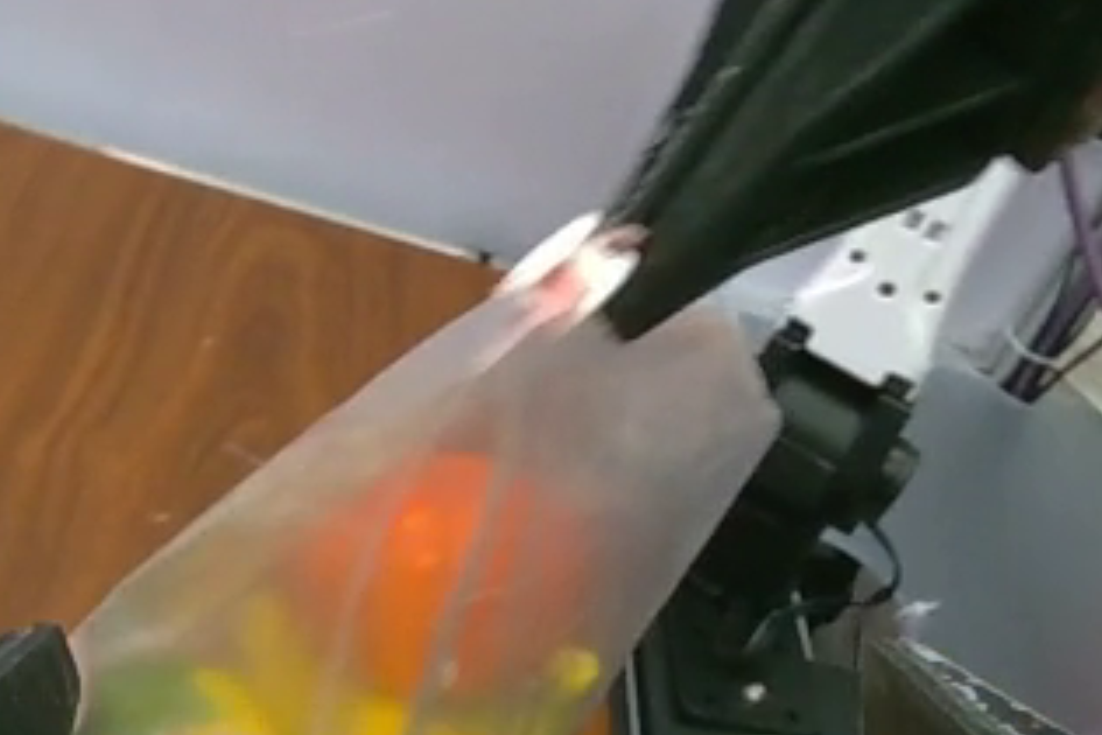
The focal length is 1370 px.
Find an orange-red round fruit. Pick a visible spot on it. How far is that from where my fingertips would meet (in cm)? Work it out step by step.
Where the fingertips would meet: pixel (461, 660), depth ≈ 14.8 cm
Orange-red round fruit: pixel (456, 565), depth ≈ 23.5 cm
Forward = object depth - fingertip depth = 23.5 - 14.8 = 8.7 cm
Right of the fingertips ≈ -0.6 cm
Down from the fingertips ≈ -0.2 cm
Total distance = √(forward² + right² + down²) = √(8.7² + (-0.6)² + (-0.2)²) = 8.7 cm
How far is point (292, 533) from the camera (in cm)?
23.2
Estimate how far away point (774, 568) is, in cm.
62.4
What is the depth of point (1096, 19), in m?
0.21
